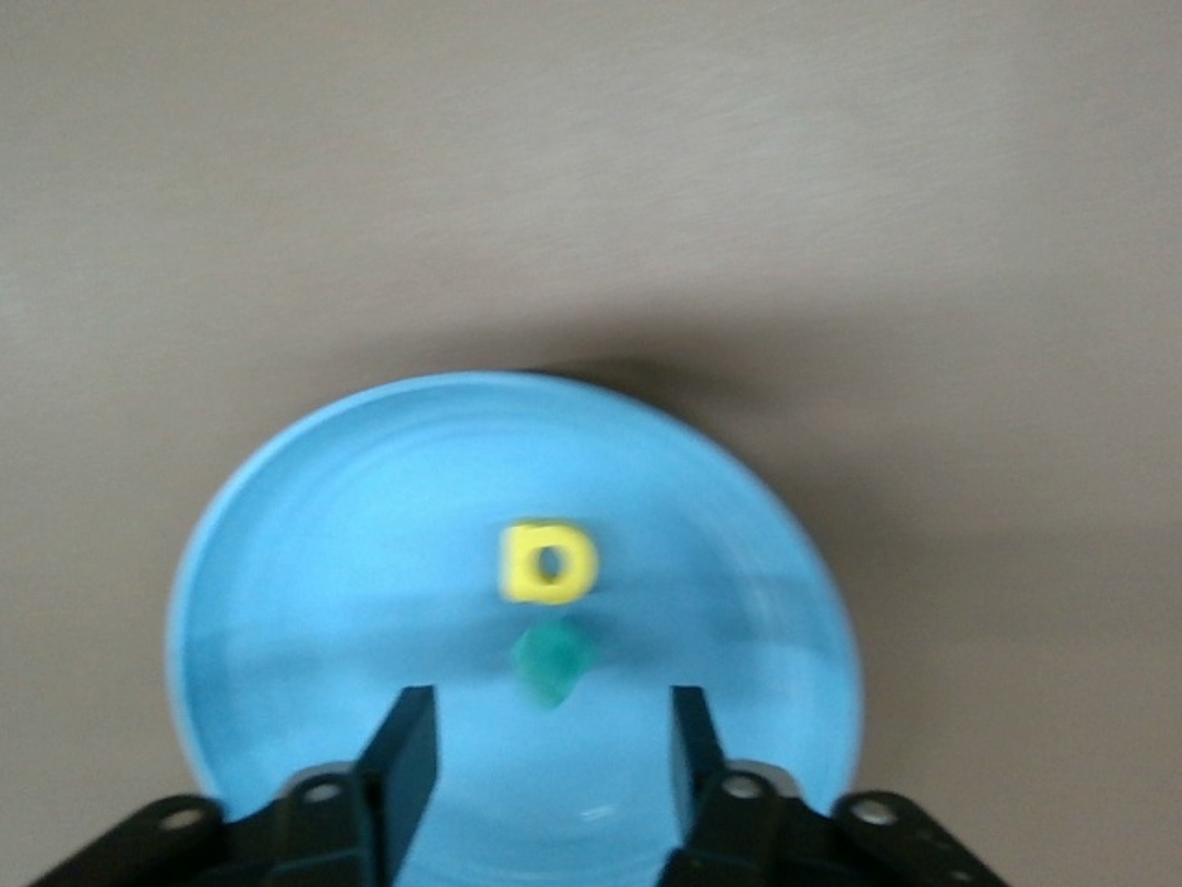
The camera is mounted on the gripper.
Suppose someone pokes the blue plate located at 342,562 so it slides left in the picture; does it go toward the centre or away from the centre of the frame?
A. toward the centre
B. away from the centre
B.
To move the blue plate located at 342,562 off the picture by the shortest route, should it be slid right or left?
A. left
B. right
A.
